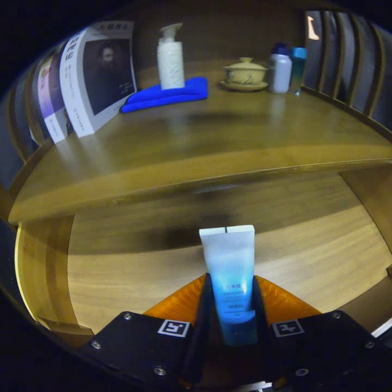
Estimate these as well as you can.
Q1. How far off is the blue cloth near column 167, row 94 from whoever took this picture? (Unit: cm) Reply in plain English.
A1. The distance from the camera to the blue cloth near column 167, row 94 comes out to 23.0 cm.

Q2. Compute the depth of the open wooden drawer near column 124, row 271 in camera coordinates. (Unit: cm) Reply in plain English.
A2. The distance from the camera to the open wooden drawer near column 124, row 271 comes out to 18.7 cm.

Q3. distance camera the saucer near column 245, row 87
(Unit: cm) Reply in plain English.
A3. In this image, the depth of the saucer near column 245, row 87 is roughly 24.3 cm.

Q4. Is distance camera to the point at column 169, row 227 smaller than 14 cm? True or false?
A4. false

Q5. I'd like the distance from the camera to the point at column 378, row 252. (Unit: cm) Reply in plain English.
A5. The z-distance from the camera to the point at column 378, row 252 is 13.3 cm.

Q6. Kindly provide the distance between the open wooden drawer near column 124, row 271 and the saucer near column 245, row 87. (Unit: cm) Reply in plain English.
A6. The actual distance between the open wooden drawer near column 124, row 271 and the saucer near column 245, row 87 is close to 36.2 cm.

